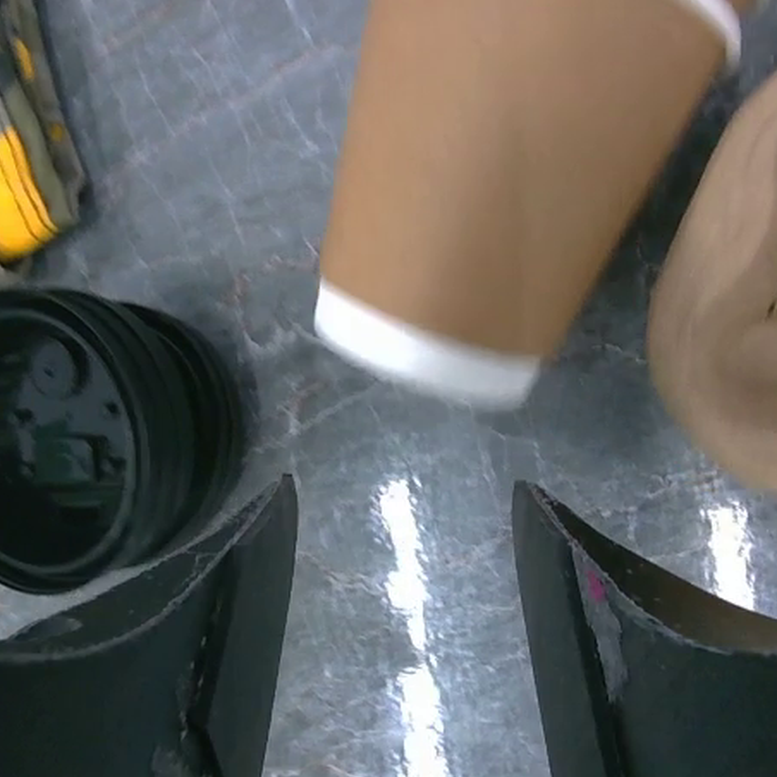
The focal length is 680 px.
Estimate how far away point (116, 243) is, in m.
0.26
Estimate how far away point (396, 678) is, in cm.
22.1
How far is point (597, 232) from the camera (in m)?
0.15
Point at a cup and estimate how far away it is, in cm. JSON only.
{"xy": [516, 121], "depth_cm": 13.0}
